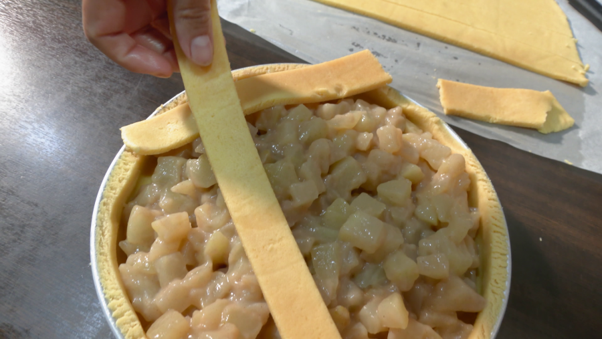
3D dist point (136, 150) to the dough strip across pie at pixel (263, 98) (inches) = 2.6
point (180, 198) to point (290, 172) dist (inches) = 2.1
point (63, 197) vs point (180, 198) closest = point (180, 198)
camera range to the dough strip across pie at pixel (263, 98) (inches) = 8.4
